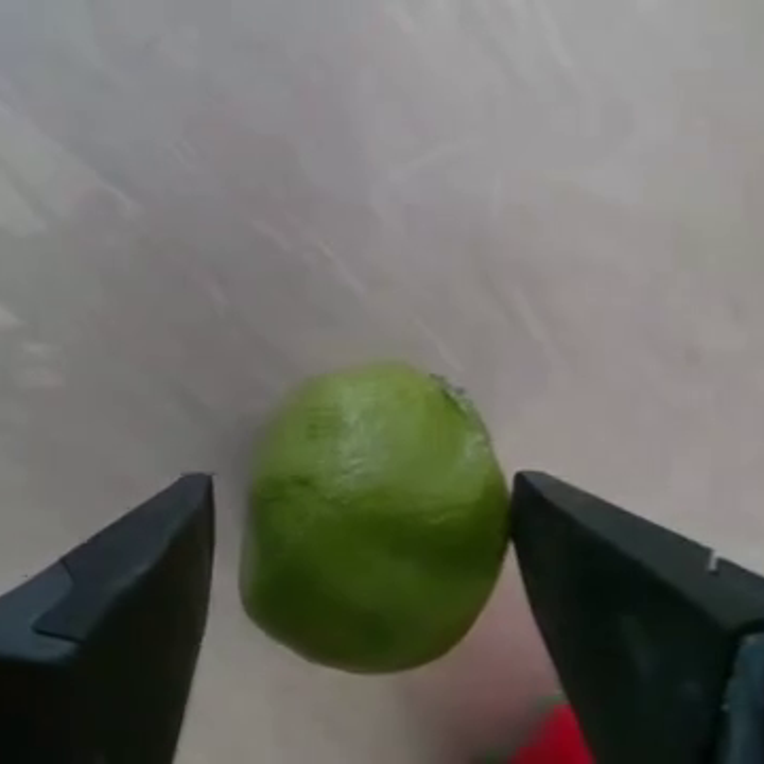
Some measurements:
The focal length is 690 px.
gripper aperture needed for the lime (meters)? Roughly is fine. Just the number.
0.04

